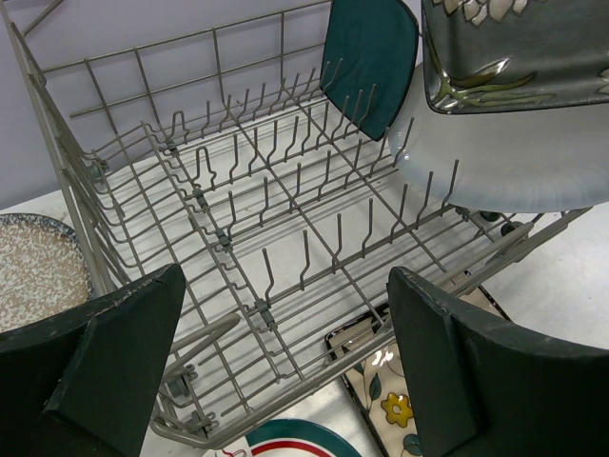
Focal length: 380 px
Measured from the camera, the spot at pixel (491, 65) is 27.6 centimetres away.
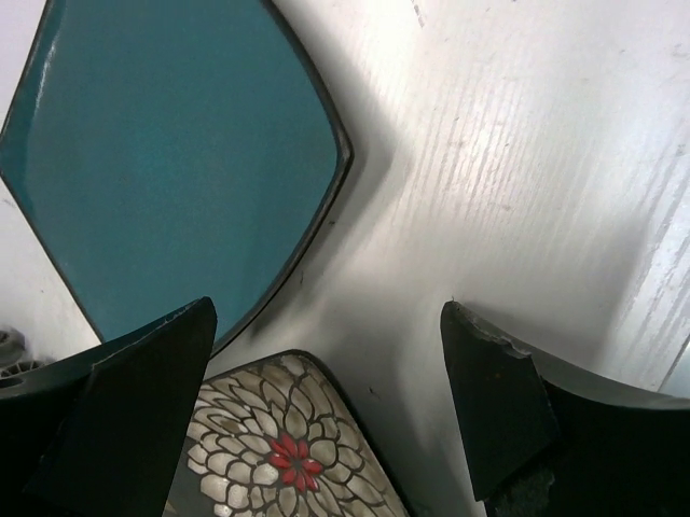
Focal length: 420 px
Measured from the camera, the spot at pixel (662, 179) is 11.7 centimetres away.
